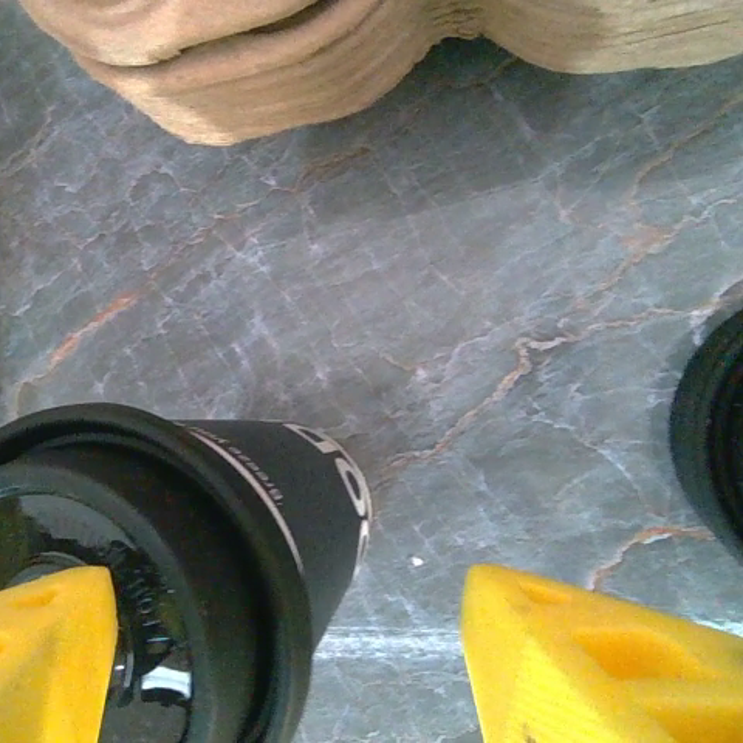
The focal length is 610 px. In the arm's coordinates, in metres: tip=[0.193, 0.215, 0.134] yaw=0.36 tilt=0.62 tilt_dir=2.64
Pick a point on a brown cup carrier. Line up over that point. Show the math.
Brown cup carrier: pixel (232, 73)
Going straight down, the gripper lands at: (440, 472)
Offset right in the image ≈ -0.035 m
Offset up in the image ≈ 0.108 m
Image right, in the arm's axes = (cos(yaw), sin(yaw)) = (cos(0.36), sin(0.36)) = (0.936, 0.352)
Image up, in the arm's axes = (-sin(yaw), cos(yaw)) = (-0.352, 0.936)
Move = offset right × image right + offset up × image up = -0.035 × (0.936, 0.352) + 0.108 × (-0.352, 0.936) = (-0.071, 0.089) m
Goal = tip + move = (0.193, 0.215) + (-0.071, 0.089) = (0.122, 0.304) m
Distance to move = √((-0.071)² + 0.089²) = 0.114 m
Lined up before the move (within 0.02 m)? 0.114 ≥ 0.02, so no
